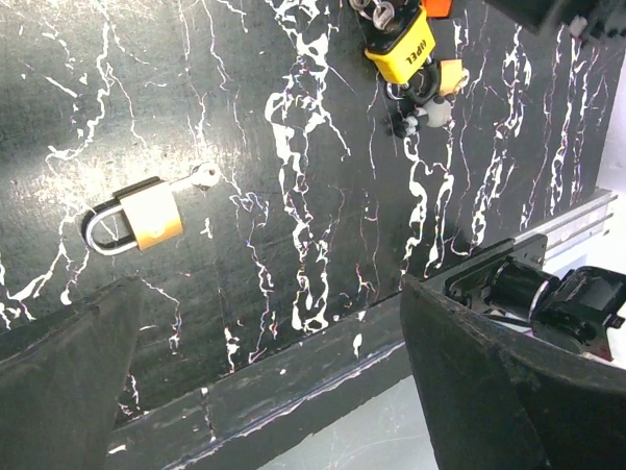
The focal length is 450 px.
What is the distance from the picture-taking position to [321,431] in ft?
1.537

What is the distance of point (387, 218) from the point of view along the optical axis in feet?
1.399

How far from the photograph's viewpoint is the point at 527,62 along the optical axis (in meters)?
0.482

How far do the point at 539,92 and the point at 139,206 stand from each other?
45.3 centimetres

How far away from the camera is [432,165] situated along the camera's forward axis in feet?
1.450

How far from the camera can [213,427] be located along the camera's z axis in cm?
37.9

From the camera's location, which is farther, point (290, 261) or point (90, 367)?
point (290, 261)

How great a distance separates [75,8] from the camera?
0.224 m

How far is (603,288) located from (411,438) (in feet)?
0.958

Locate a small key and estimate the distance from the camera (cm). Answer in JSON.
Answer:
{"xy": [203, 174], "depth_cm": 29.8}

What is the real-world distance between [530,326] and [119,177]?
471 mm

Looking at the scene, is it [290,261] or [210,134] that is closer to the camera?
[210,134]

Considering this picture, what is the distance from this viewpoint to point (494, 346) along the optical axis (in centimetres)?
9.0

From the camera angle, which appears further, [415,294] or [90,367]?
[415,294]

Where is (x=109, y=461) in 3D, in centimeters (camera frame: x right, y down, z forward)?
(-15.3, 17.0, 32.5)

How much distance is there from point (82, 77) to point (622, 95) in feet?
2.315

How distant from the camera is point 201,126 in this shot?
0.288 meters

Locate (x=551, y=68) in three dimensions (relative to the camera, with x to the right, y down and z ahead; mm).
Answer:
(261, -183, 513)
